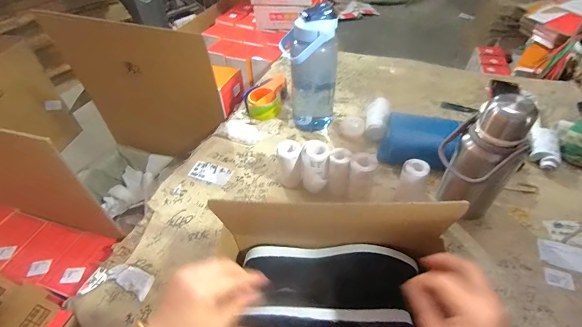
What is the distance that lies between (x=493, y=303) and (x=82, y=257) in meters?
0.736

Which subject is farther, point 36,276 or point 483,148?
point 36,276

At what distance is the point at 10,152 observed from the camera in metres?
0.775

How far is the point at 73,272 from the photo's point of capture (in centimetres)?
61.1

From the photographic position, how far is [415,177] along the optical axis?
21.79 inches

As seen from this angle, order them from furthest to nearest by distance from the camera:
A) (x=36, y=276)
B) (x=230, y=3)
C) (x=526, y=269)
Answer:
(x=230, y=3), (x=36, y=276), (x=526, y=269)

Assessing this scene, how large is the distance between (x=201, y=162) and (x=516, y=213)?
2.273 feet

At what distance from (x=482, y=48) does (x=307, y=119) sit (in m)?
1.971

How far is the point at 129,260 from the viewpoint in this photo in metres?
0.561

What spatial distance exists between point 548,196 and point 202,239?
72.2 cm

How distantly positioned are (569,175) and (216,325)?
0.809m

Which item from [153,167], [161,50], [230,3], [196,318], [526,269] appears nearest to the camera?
[196,318]

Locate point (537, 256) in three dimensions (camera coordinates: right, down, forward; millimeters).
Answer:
(443, 167, 539)

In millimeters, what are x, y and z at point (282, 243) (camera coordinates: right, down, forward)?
(-14, 127, 473)

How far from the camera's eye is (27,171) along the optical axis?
794 millimetres

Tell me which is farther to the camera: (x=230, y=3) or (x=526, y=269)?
(x=230, y=3)

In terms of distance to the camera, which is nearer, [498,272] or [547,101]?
[498,272]

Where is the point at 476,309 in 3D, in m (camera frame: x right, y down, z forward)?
(0.168, 0.133, 0.273)

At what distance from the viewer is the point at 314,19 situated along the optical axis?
63.0 centimetres

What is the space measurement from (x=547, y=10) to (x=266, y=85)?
1.374 meters

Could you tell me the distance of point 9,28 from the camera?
2.013 m

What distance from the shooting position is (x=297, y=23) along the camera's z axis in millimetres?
645

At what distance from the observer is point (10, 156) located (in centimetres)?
77.2
